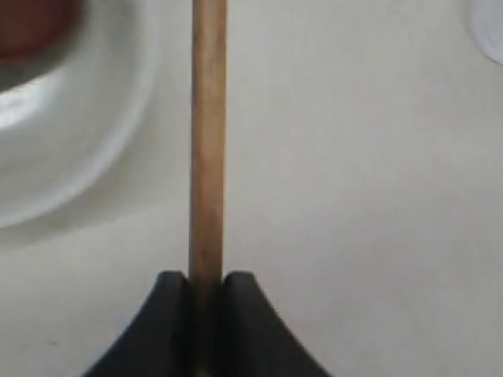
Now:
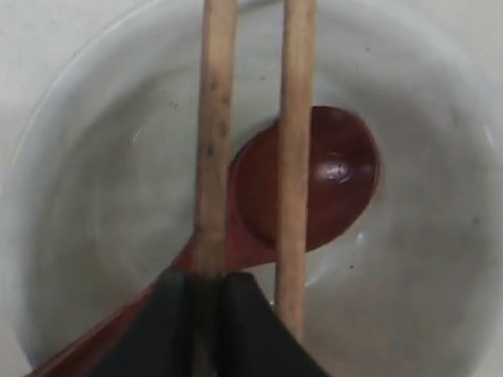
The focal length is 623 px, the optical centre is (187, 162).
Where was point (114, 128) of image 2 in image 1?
out of view
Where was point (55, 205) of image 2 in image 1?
out of view
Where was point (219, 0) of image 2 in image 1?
out of view
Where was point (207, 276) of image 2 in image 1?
on the gripper
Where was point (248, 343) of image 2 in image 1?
on the gripper
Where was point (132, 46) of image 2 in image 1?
out of view
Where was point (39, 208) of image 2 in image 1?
out of view
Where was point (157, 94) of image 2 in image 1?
out of view
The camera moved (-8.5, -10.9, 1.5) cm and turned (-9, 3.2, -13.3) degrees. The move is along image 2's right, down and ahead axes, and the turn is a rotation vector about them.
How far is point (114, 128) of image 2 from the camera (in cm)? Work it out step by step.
In image 1: out of view, so can't triangulate
Estimated depth ≈ 18.4 cm
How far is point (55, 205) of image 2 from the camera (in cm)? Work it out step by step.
In image 1: out of view, so can't triangulate
Estimated depth ≈ 16.2 cm
